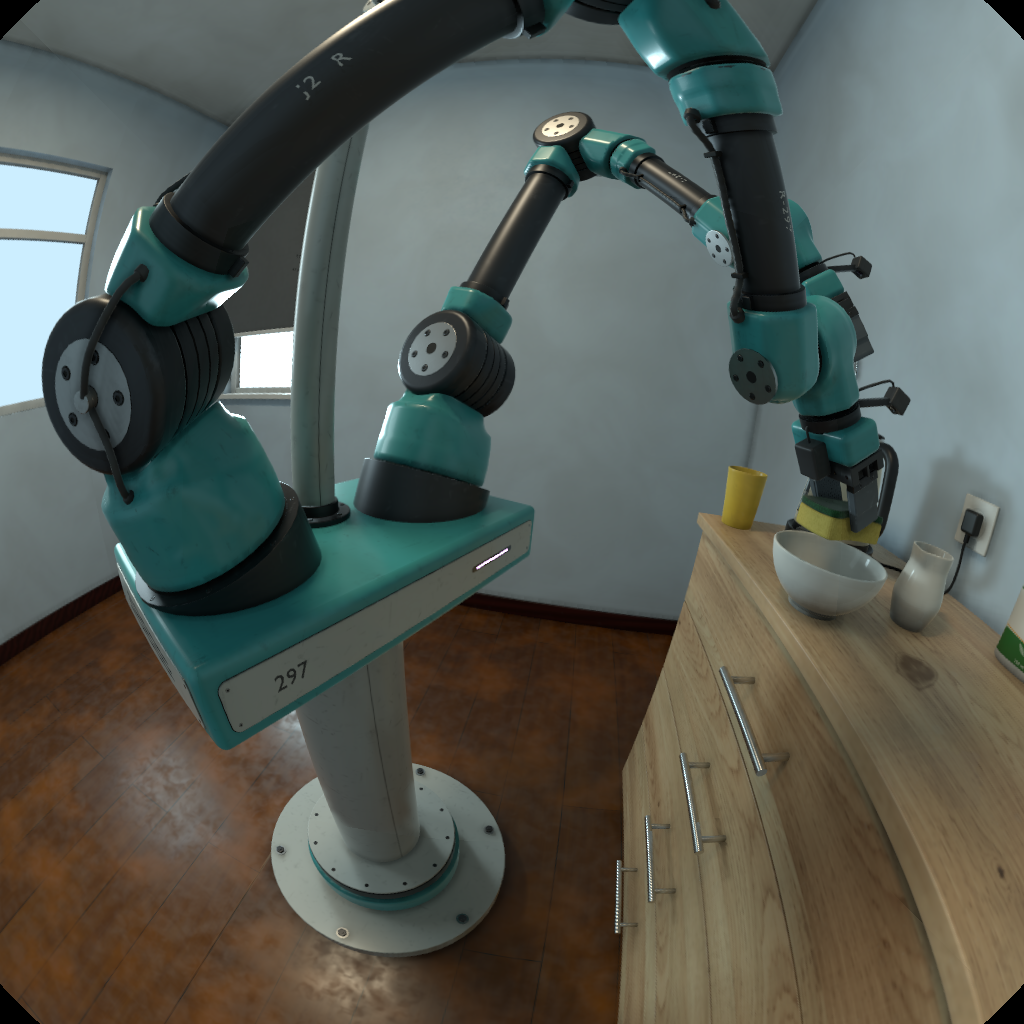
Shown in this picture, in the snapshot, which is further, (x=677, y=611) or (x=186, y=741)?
(x=677, y=611)

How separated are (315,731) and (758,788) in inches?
21.61

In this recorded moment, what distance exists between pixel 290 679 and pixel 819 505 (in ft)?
1.69

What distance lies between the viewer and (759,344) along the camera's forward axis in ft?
0.88

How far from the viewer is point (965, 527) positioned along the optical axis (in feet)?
1.28

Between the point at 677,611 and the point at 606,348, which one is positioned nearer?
the point at 606,348

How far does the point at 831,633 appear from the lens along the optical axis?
0.34 metres

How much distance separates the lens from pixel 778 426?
48.08 inches

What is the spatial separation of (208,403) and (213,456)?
0.192 feet

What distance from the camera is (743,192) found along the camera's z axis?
20.3 centimetres

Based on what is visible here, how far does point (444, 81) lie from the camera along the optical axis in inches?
45.08

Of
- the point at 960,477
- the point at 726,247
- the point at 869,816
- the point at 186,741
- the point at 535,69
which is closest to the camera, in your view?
the point at 869,816

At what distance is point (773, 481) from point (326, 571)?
139.1 centimetres

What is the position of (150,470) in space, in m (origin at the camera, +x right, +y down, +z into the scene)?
(-0.242, -0.028, 0.207)

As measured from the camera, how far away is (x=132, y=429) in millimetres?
186

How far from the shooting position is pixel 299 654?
10.63 inches

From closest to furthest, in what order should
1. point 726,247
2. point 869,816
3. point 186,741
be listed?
1. point 869,816
2. point 726,247
3. point 186,741

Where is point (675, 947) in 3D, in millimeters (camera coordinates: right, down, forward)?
(227, 604, 322)

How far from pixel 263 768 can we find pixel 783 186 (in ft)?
4.76

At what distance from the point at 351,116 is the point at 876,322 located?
3.618 ft

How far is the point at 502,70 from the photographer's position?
1.10 metres

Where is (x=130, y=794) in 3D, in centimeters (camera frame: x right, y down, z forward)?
(-102.4, 75.8, 60.0)

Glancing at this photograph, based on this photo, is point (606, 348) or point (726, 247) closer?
point (726, 247)
